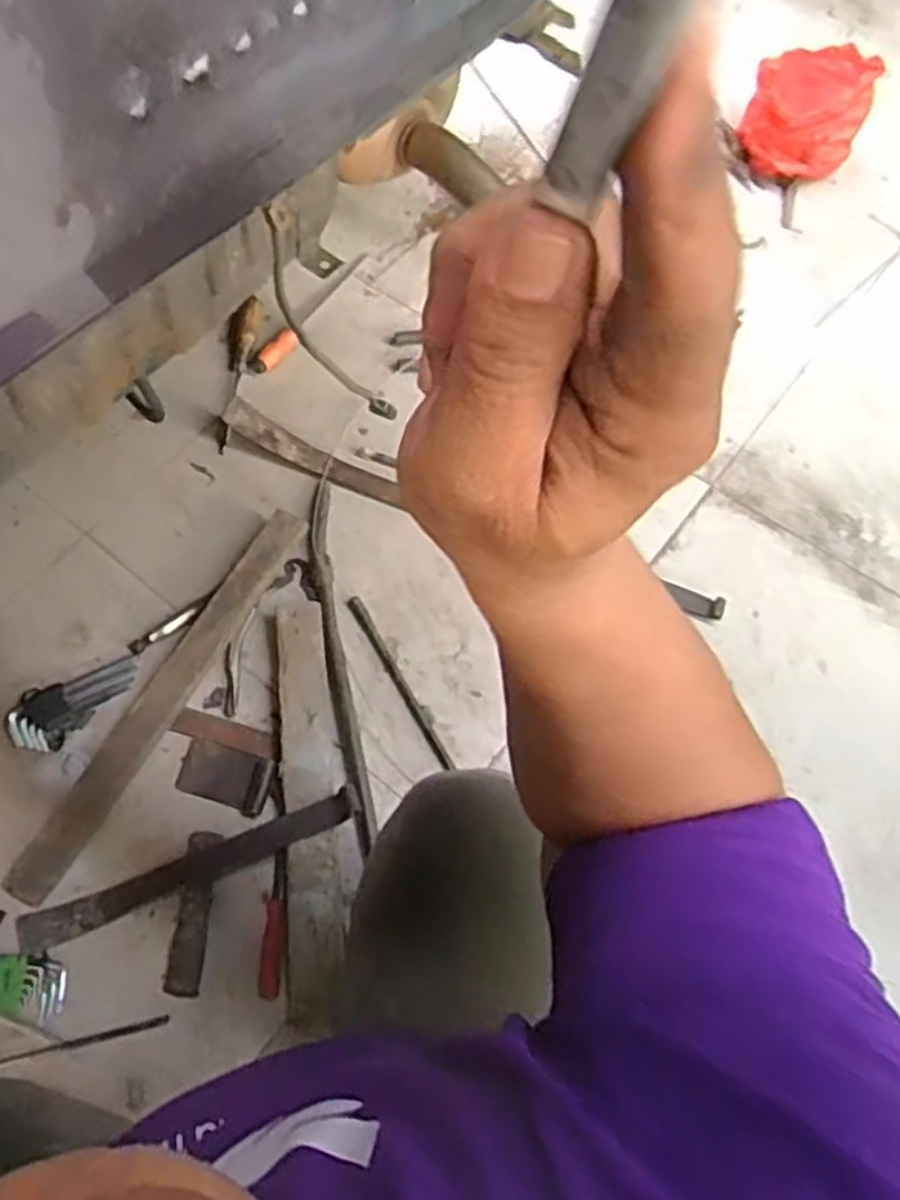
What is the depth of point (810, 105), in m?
1.279
